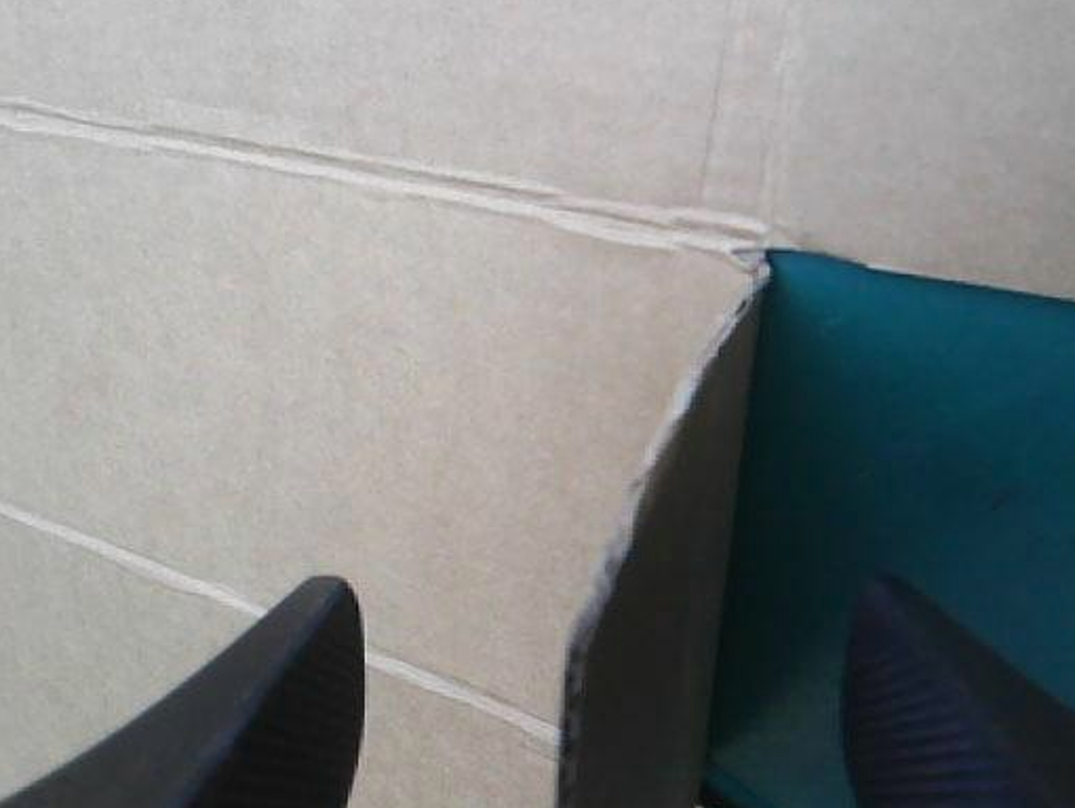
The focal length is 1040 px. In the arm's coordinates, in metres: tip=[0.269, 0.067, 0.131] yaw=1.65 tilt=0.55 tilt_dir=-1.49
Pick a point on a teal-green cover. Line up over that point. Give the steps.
Teal-green cover: at (1040, 458)
Going straight down, the gripper lands at: (772, 482)
Offset right in the picture ≈ 0.037 m
Offset up in the picture ≈ 0.013 m
Picture right, in the arm's axes = (cos(yaw), sin(yaw)) = (cos(1.65), sin(1.65)) = (-0.079, 0.997)
Picture up, in the arm's axes = (-sin(yaw), cos(yaw)) = (-0.997, -0.079)
Move = offset right · picture right + offset up · picture up = 0.037 · (-0.079, 0.997) + 0.013 · (-0.997, -0.079) = (-0.016, 0.036) m
Goal = tip + move = (0.269, 0.067) + (-0.016, 0.036) = (0.253, 0.103) m
Distance to move = √((-0.016)² + 0.036²) = 0.039 m
Already lined up (within 0.02 m)? 0.039 ≥ 0.02, so no
